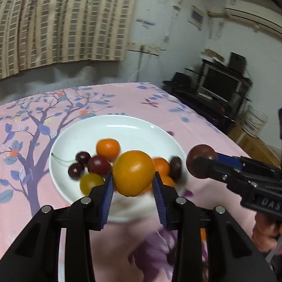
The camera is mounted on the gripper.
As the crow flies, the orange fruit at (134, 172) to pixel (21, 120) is 0.392 metres.
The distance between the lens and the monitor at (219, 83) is 1.178 metres.
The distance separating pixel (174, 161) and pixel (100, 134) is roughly 0.178 metres.
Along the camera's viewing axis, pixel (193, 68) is 1.310 metres out.
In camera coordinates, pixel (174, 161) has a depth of 0.212 metres.
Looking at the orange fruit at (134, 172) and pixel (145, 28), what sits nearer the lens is the orange fruit at (134, 172).
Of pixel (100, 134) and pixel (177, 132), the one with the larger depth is pixel (177, 132).
